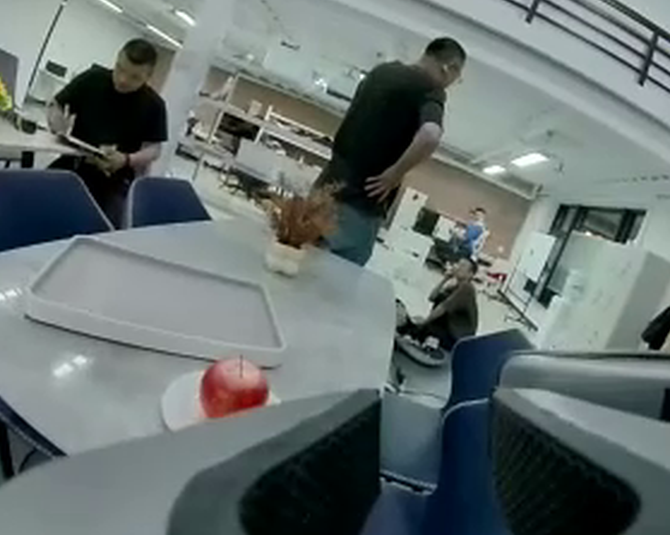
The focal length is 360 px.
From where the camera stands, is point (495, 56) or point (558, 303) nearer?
point (495, 56)

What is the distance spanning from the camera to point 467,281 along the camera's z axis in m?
2.87

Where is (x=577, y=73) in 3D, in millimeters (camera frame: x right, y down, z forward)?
(1994, -1653, 2333)

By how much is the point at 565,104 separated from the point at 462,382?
9.004ft

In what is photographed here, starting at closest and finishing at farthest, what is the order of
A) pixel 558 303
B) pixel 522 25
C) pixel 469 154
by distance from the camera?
pixel 522 25 < pixel 558 303 < pixel 469 154

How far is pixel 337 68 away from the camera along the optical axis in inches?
180.25

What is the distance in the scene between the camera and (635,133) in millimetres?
2360

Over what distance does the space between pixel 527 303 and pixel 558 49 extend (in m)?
4.02

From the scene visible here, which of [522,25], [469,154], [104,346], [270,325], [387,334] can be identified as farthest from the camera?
[469,154]

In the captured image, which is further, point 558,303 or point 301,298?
point 558,303

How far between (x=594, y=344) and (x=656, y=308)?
830mm

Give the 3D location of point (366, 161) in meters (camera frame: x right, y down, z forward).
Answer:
(0.113, -0.414, 1.388)

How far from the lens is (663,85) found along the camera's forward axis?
7.586ft

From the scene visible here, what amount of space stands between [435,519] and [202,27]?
3795 millimetres

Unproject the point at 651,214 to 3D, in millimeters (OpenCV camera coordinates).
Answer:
(4100, -605, 3552)

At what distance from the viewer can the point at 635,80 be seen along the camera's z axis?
2354mm

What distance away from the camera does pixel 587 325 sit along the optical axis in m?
3.67

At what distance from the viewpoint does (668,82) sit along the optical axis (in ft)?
7.59

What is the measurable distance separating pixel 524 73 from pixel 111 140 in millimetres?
2954

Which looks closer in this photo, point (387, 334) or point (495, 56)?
point (387, 334)

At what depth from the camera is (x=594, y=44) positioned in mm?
2395

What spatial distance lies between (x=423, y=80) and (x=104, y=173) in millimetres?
1534

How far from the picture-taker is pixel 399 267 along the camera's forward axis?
5182 millimetres
